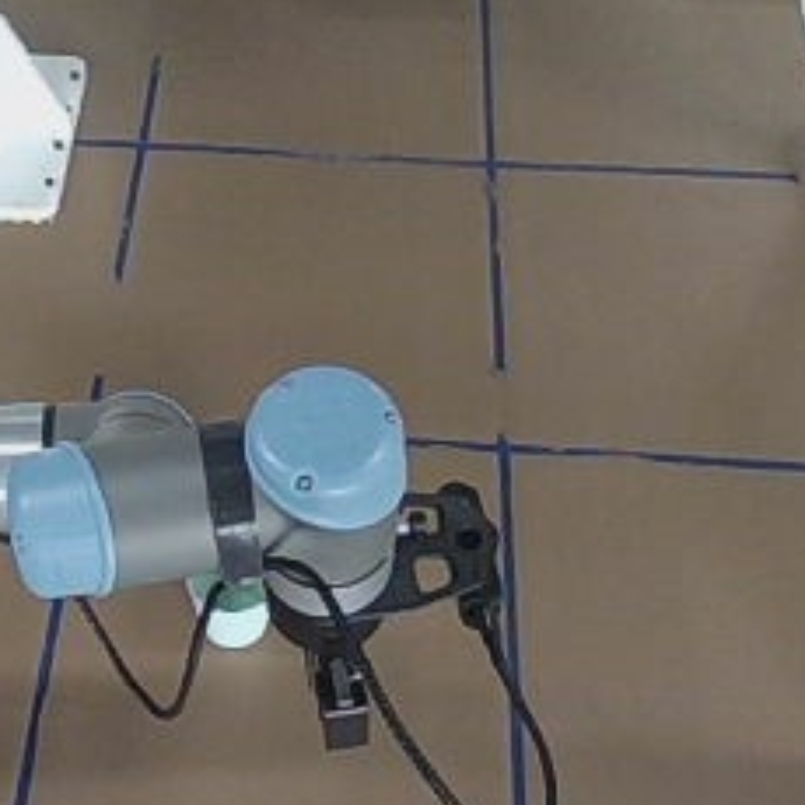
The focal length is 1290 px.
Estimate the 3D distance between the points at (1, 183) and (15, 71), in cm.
12.0
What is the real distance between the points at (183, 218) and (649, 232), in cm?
50.7
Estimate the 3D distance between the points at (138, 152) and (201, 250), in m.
0.169
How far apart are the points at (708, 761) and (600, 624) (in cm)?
14.3
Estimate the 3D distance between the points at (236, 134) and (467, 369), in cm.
42.3
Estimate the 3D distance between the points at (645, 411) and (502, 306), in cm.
18.8
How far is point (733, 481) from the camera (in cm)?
121.8
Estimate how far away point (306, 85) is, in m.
1.551
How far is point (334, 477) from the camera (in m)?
0.591
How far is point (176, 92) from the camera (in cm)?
153.4
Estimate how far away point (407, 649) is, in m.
1.110
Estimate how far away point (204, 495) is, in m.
0.612
